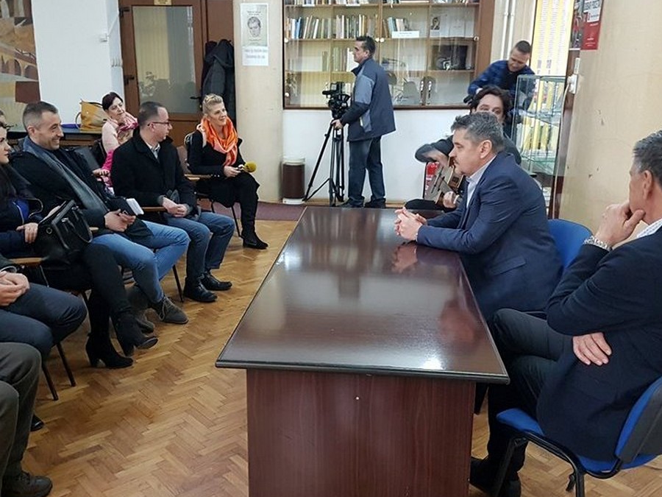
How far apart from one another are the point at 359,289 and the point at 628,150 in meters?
1.62

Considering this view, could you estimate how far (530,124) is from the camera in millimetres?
4370

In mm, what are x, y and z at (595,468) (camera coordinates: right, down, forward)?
(705, 588, 1707)

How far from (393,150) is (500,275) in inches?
183

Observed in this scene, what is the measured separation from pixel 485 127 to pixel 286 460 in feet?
5.15

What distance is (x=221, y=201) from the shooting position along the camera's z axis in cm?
504

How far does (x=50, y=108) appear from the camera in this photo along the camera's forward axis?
3204mm

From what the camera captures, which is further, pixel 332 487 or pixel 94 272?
pixel 94 272

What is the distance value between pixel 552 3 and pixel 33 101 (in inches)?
228

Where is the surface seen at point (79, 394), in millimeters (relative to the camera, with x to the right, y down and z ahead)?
(-1165, 676, 2848)

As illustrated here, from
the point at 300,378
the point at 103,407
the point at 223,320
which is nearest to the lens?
the point at 300,378

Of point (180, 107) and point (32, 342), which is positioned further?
point (180, 107)

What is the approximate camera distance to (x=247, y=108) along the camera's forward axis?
6.64 meters

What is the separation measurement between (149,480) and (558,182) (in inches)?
105

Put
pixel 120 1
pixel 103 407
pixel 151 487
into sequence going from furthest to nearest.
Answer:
pixel 120 1 → pixel 103 407 → pixel 151 487

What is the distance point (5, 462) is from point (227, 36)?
6.37m

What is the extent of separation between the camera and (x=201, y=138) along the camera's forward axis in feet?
16.1

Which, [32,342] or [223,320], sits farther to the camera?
[223,320]

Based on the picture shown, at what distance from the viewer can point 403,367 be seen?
1505 mm

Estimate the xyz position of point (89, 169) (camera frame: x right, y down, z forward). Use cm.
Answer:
(-143, -47, 364)

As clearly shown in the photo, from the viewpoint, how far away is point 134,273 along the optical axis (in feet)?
10.8

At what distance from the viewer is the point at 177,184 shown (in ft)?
13.9

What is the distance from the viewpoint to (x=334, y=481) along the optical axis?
1.67 metres
